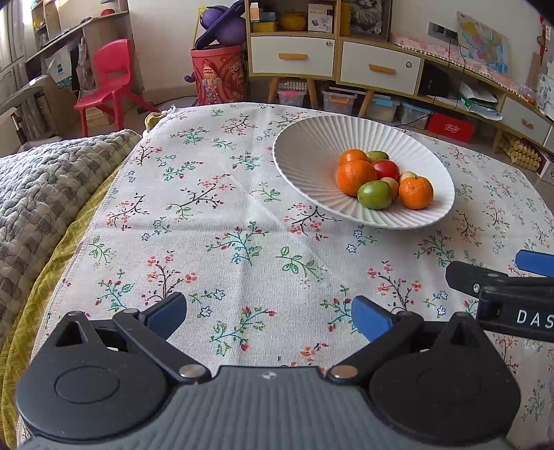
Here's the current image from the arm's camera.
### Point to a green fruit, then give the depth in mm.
(375, 194), 219 mm

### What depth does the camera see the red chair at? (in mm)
983

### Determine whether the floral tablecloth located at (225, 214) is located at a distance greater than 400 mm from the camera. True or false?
False.

